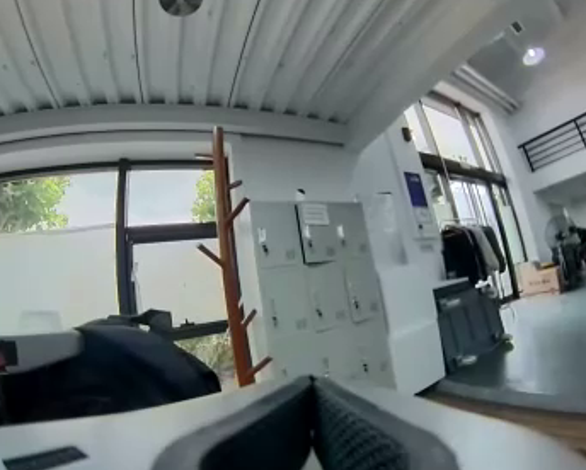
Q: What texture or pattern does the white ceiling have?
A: Long parallel ridges, like corrugated metal
Q: I'd like the distance from the camera to the spot at [545, 305]. Answer in meters. Tell me briefly.
A: The spot at [545, 305] is at a depth of 2.77 m.
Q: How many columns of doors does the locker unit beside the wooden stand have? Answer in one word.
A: Three
Q: distance from camera to the coat rack at [225, 261] in meters? Use a full sentence.
A: Looking through the camera, the coat rack at [225, 261] is about 0.63 m away.
Q: What distance is the spot at [159, 106] from the camera at in meters? Use a full sentence.
A: Measured from the camera, the spot at [159, 106] is 1.90 m away.
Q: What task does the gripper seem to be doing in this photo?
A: No clear task; it seems idle
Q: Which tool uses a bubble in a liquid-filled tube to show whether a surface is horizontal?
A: A spirit level
